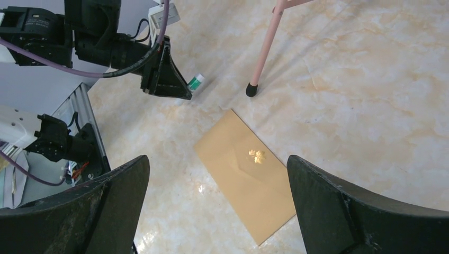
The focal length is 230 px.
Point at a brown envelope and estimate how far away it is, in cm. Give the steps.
Pixel: (247, 170)
Opposite edges: (216, 124), (283, 223)
Apparent size = sqrt((283 - 216)^2 + (223 - 124)^2) = 120 px
True size: about 21.5 cm
Distance from the camera = focal length * true size / apparent size = 230 * 21.5 / 120 = 41.2 cm
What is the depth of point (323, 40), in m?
0.41
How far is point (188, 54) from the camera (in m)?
0.57
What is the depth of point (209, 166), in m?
0.43
